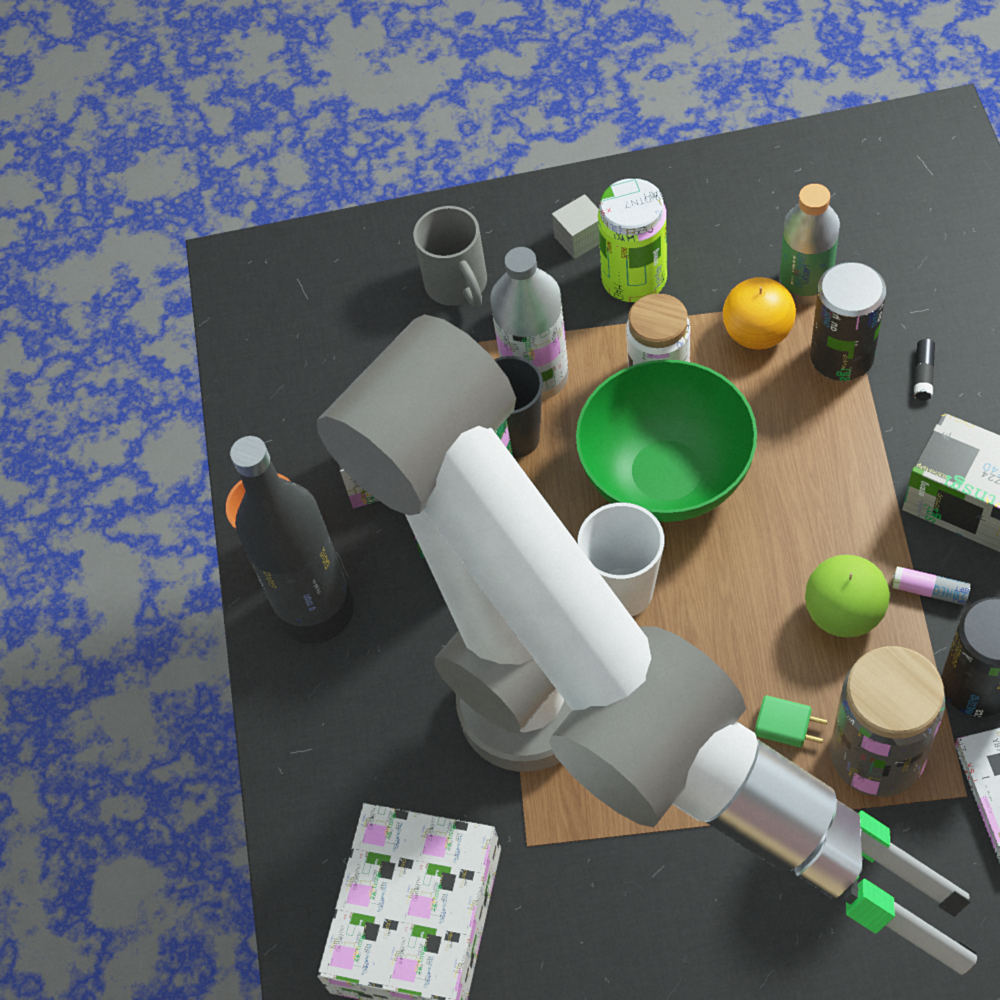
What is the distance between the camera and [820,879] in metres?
1.196

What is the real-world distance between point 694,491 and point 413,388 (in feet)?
1.926

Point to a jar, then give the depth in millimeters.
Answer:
[657, 330], 1661 millimeters

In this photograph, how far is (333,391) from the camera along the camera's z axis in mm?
1788

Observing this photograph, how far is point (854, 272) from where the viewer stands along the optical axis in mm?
1650

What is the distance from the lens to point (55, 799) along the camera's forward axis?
237.1cm

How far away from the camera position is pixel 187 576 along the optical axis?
2531 mm

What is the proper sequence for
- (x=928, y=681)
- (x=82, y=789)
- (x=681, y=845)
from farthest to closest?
(x=82, y=789) → (x=681, y=845) → (x=928, y=681)

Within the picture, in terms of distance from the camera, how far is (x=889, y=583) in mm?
1614

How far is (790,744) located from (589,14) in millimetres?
1862

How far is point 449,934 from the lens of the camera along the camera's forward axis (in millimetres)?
1423

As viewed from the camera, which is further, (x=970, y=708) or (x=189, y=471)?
(x=189, y=471)

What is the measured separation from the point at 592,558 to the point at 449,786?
0.254 meters

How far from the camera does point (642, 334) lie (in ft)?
5.448

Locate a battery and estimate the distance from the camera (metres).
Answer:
(931, 585), 1.587 metres

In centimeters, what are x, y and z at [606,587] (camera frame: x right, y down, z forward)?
(7.6, 6.3, 119.5)

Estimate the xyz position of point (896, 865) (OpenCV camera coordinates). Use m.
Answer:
(0.299, 0.276, 1.262)

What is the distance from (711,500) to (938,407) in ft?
0.944

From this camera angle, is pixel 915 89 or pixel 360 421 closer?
pixel 360 421
